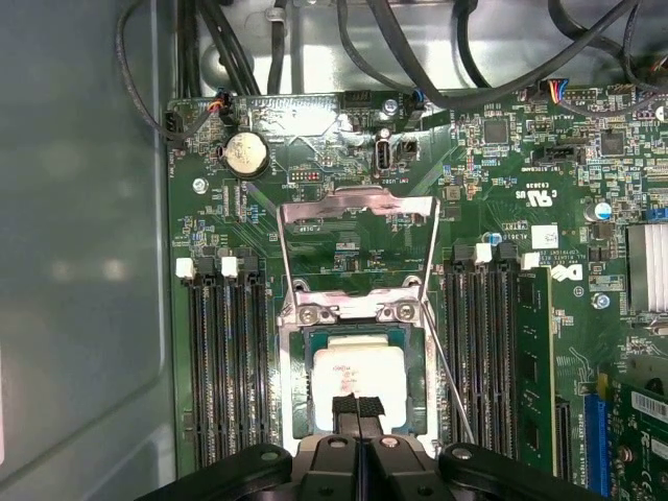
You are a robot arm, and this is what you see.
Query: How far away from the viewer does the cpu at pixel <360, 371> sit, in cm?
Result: 18.5 centimetres
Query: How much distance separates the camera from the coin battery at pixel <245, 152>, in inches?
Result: 7.8 inches
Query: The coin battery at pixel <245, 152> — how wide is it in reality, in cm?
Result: 2.2 centimetres
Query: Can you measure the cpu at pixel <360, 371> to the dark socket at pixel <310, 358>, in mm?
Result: 27 millimetres
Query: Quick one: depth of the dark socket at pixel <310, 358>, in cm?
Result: 19.9 centimetres
